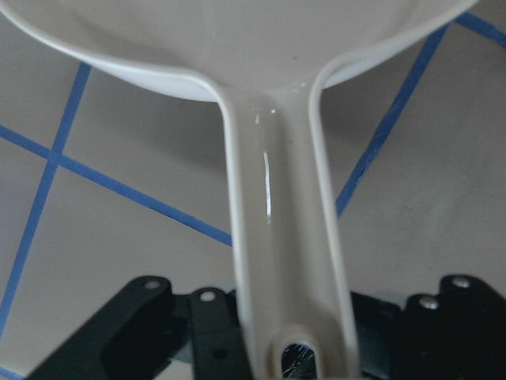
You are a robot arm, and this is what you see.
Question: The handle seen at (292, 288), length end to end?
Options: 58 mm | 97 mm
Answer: 97 mm

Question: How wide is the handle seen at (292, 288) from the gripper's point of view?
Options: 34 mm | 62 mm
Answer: 34 mm

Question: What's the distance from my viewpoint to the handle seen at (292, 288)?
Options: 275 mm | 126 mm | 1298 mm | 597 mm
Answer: 126 mm

